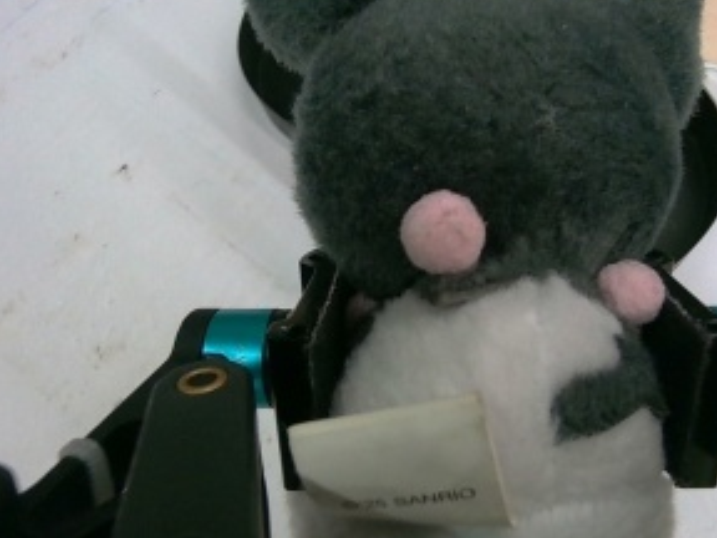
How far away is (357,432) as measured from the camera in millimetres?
65

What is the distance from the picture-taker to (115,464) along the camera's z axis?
76mm

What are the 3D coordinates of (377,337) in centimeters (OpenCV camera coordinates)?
(0.3, 1.0, 7.9)

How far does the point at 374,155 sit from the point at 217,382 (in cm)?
3.6

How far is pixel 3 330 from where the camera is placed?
0.325 meters

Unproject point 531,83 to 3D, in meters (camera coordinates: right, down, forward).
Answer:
(0.021, -0.023, 0.064)

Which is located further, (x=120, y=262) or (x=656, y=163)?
(x=120, y=262)

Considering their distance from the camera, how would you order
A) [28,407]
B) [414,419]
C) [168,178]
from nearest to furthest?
[414,419] < [28,407] < [168,178]

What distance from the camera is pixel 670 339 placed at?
0.252 ft

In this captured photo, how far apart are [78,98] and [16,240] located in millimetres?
103

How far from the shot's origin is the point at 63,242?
0.338 metres

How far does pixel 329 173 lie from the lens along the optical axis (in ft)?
0.238

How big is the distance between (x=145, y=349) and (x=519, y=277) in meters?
0.271

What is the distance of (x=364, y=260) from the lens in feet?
0.250

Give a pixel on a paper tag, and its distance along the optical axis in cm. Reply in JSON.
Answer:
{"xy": [402, 467], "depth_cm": 6.4}

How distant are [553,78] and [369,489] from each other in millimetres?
55

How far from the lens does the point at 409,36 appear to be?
67 mm

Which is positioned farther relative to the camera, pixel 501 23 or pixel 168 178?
pixel 168 178
